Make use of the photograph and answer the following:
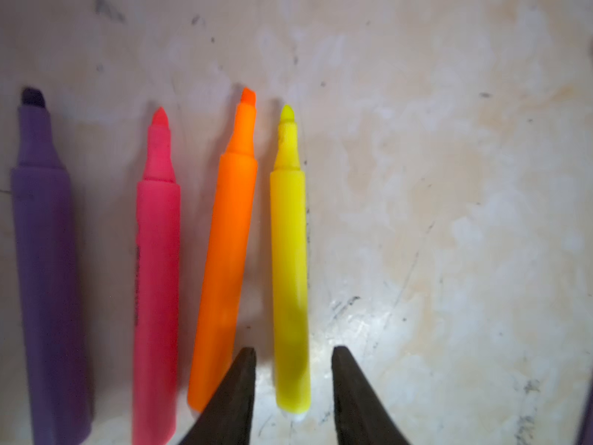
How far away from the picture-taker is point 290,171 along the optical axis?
9.9cm

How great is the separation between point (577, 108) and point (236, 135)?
203mm

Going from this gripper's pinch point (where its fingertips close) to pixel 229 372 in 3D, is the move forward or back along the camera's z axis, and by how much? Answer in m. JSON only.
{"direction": "back", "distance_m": 0.017}

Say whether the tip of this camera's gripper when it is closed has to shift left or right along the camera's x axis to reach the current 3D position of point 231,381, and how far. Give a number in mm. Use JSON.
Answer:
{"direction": "left", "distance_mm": 18}

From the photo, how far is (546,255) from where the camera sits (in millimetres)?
151

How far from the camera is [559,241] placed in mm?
154

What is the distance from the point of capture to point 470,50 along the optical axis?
0.132m

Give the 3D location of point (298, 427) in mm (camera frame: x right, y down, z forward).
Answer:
(1, 91, 119)

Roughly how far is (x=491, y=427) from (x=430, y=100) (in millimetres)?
174

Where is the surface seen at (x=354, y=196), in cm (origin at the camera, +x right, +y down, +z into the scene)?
(2.8, -1.2, 12.0)

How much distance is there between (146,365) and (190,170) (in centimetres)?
7.2

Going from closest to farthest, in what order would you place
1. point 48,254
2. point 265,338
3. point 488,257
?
point 48,254 → point 265,338 → point 488,257

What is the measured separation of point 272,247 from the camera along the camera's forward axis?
102 mm

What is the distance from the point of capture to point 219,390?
0.072 metres

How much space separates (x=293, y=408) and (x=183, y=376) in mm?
48

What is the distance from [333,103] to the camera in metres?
0.116

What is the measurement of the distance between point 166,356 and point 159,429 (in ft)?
0.084

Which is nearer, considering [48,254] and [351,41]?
[48,254]

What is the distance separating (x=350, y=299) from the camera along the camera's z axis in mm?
122

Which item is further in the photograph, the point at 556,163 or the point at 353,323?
the point at 556,163

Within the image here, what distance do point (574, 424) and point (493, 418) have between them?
6.8 centimetres

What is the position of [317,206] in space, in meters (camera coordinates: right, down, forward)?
(0.010, -0.007, 0.116)

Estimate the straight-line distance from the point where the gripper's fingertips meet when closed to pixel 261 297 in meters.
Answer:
0.028

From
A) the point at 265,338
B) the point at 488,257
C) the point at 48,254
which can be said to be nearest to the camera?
the point at 48,254

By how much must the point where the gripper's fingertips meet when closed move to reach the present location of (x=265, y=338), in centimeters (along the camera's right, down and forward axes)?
(-1.3, -0.1, 1.7)

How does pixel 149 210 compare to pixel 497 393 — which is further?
pixel 497 393

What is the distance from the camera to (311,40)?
112 millimetres
